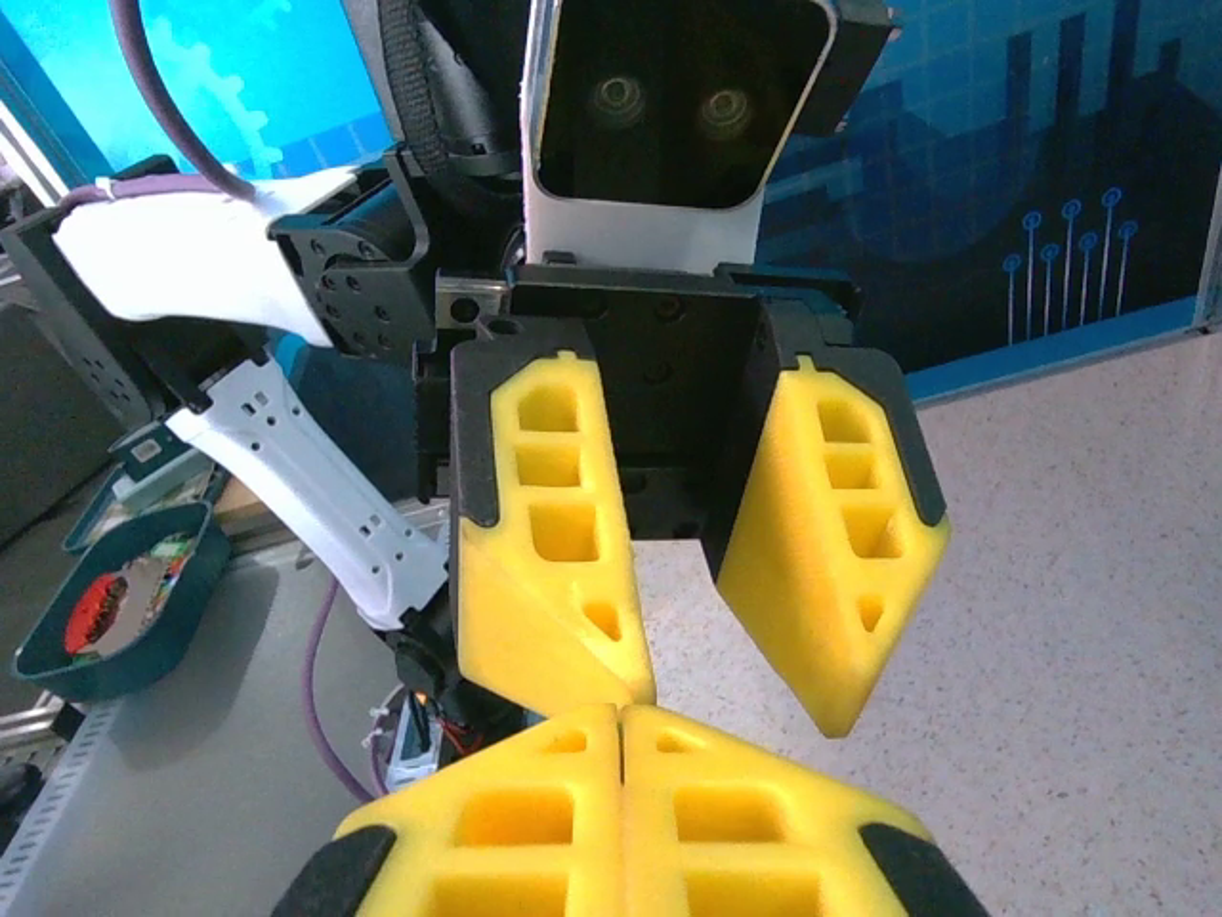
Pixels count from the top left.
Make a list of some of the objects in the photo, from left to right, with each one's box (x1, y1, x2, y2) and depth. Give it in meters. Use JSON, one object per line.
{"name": "teal plastic tray", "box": [11, 502, 231, 701], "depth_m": 0.776}
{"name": "teal plastic tray", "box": [61, 466, 229, 556], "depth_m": 0.952}
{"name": "red round object", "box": [63, 573, 126, 655], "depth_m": 0.823}

